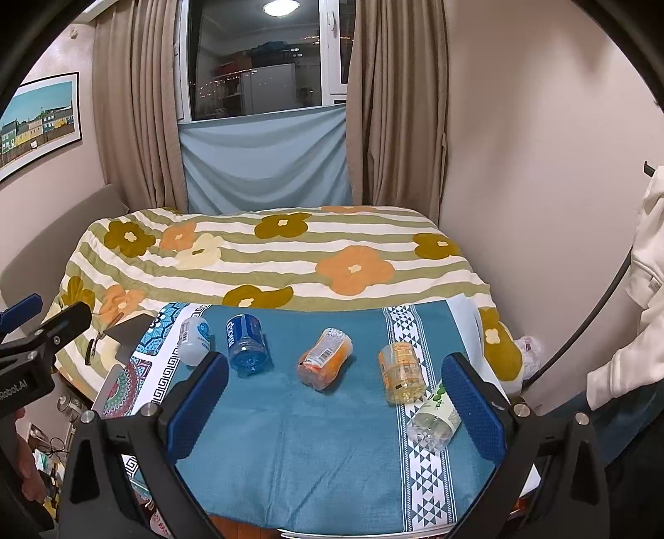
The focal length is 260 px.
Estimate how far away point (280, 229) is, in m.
1.14
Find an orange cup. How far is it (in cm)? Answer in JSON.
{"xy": [326, 359], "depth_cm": 35.7}
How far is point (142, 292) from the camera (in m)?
0.85
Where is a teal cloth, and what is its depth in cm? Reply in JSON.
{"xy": [316, 448], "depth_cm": 29.7}
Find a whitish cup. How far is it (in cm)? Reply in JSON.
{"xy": [194, 336], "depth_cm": 38.5}
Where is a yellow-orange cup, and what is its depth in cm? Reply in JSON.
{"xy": [404, 373], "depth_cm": 33.1}
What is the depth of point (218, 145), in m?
1.31
